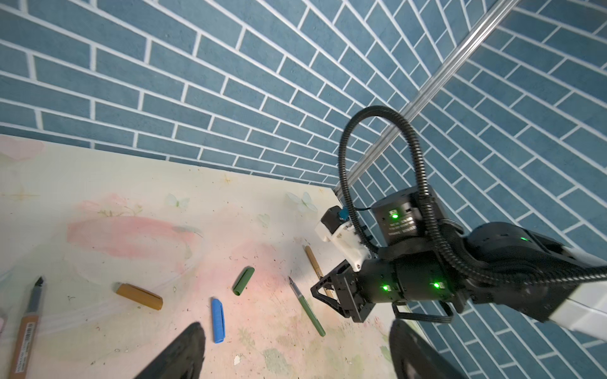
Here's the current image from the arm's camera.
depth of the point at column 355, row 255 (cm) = 29.4
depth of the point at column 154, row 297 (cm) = 30.0
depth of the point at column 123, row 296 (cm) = 28.4
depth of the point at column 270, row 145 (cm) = 58.2
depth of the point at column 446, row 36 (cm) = 56.0
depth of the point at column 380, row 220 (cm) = 24.0
